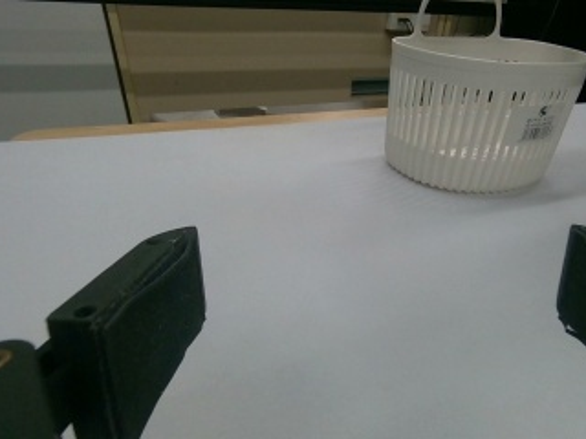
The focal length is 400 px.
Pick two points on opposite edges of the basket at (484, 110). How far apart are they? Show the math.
Physical span ≈ 14.4 cm
Edge pixels: (390, 62), (561, 134)
Span in pixels = √((561 − 390)² + (134 − 62)²) = 186 px
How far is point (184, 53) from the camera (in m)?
1.272
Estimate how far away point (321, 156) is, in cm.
36.7
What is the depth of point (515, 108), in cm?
27.5
